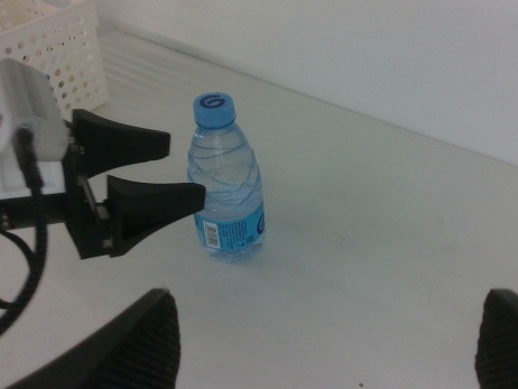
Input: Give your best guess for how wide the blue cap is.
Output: 31 mm
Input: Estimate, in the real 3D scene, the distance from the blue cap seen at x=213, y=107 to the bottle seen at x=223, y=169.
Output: 53 mm
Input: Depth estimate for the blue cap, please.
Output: 392 mm
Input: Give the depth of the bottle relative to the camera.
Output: 415 mm
